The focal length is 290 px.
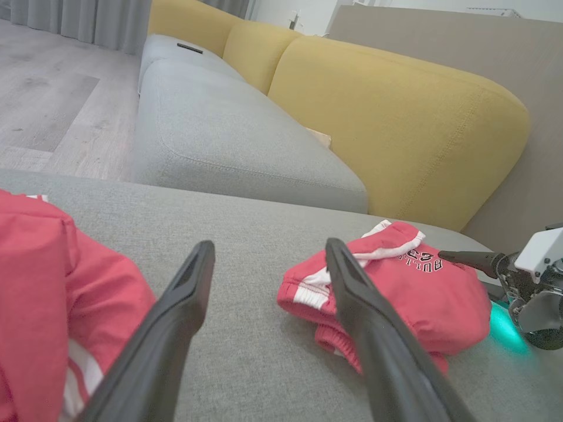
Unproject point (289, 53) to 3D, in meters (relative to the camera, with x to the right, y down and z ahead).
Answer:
(0.037, -0.766, 1.414)

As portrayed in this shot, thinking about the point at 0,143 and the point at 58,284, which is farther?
the point at 0,143

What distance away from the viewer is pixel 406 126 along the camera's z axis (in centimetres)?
76.1

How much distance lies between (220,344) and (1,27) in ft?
11.070

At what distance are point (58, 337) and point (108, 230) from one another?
137 mm

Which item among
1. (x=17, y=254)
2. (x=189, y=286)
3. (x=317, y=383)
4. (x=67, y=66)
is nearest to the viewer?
(x=189, y=286)

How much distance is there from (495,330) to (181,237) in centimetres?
34.4

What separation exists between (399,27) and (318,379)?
1.456m

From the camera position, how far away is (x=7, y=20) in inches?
94.74

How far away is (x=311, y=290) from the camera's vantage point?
198mm

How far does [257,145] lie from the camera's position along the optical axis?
652 mm

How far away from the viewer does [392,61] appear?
88.2 centimetres

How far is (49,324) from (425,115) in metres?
0.808

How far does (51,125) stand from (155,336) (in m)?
1.425

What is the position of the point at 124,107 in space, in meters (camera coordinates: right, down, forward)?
(-0.871, -0.574, 1.554)

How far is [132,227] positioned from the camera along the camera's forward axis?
24.8 cm

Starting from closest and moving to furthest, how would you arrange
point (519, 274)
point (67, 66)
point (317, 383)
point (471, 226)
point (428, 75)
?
point (317, 383), point (519, 274), point (428, 75), point (471, 226), point (67, 66)

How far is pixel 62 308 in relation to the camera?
0.390ft

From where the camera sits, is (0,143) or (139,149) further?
(0,143)

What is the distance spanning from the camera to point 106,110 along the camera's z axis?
4.701 feet

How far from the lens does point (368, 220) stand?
482 millimetres

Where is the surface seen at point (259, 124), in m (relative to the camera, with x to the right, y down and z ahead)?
(-0.059, -0.229, 0.769)

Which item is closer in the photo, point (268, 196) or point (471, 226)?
point (268, 196)
